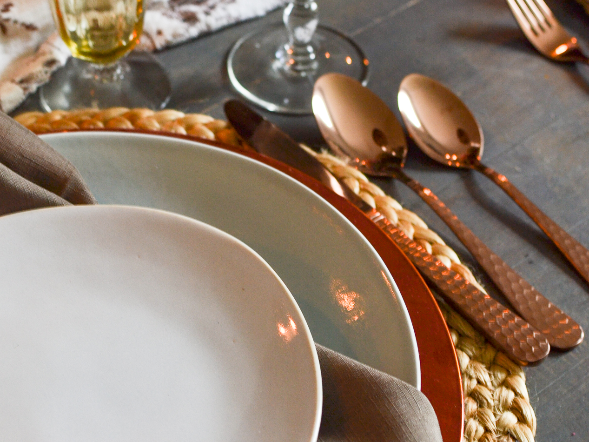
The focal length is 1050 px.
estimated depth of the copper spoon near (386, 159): 53 centimeters.
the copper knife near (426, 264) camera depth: 45 centimeters.
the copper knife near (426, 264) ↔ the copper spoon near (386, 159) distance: 9 centimeters.
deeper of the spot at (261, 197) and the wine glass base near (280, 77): The wine glass base near (280, 77).
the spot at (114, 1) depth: 54 centimeters.
